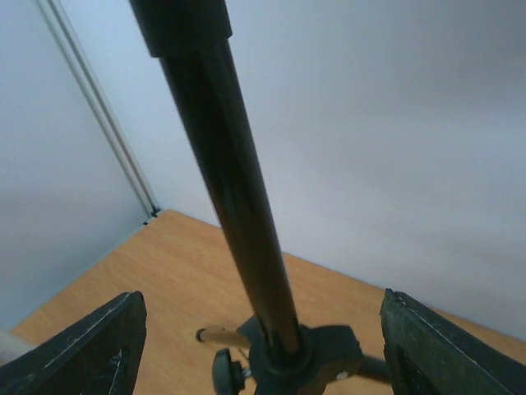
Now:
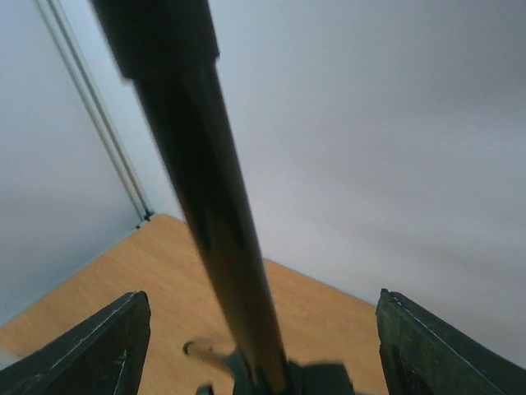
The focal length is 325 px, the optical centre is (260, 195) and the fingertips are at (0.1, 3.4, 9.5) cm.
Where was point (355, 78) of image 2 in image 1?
[354, 71]
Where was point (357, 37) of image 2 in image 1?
[353, 31]
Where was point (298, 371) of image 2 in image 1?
[310, 336]
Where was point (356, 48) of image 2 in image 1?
[353, 42]
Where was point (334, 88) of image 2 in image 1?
[334, 81]
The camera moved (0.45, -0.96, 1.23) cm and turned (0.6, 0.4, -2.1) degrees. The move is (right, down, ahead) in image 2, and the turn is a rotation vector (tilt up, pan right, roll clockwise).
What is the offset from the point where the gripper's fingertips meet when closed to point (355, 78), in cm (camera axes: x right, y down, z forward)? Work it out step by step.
Match in image 1: (354, 71)
Lens distortion: small
Without the rotation = (354, 71) rotated by (-0.6, -0.4, 2.1) degrees = (356, 79)
Parallax in x = 356 − 355 = 1 px, too small to triangulate
Depth ≈ 29.6 cm
Right of the camera = (x − centre x) × depth / focal length = (355 − 260) × 29.6 / 325 = 8.7 cm
Down from the camera = (y − centre y) × depth / focal length = (78 − 195) × 29.6 / 325 = -10.7 cm
Offset = (right, down, depth) − fingertips = (8.7, -10.7, 29.6) − (0.1, 3.4, 9.5) = (8.6, -14.1, 20.1) cm
Between the fingers? no
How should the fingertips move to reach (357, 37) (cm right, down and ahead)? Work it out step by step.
Match in image 1: (353, 31)
Lens distortion: small
Without the rotation = (353, 31) rotated by (-0.6, -0.4, 2.1) degrees = (356, 39)
Parallax in y = 39 − 37 = 2 px, too small to triangulate
Depth ≈ 27.6 cm
Right of the camera ≈ 8.3 cm
Down from the camera ≈ -13.6 cm
Offset = (right, down, depth) − fingertips = (8.3, -13.6, 27.6) − (0.1, 3.4, 9.5) = (8.2, -17.0, 18.1) cm
Between the fingers? no
